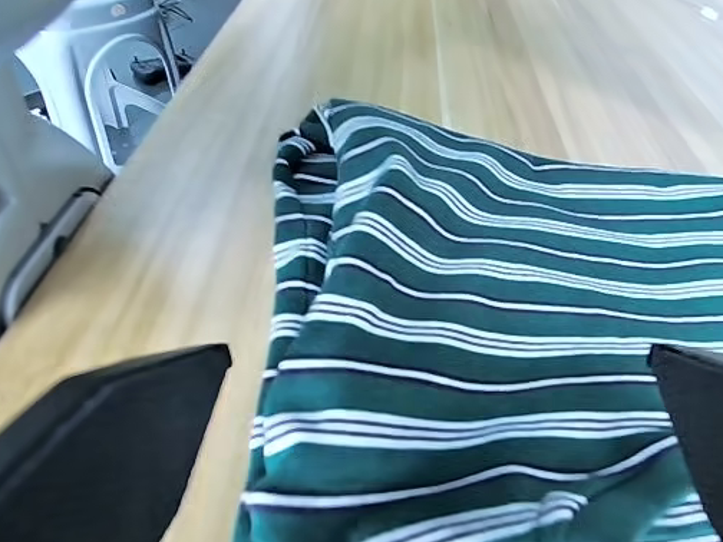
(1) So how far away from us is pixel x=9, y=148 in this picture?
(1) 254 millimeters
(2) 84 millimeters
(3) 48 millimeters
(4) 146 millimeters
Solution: (4)
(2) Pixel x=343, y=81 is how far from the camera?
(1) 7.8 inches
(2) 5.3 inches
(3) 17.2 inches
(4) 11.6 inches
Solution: (4)
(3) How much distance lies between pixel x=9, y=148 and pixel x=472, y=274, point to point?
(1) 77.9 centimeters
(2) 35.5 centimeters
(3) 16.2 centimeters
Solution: (3)
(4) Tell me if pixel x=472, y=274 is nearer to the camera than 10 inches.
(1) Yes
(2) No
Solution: (1)
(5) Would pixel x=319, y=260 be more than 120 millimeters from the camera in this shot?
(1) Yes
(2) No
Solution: (1)
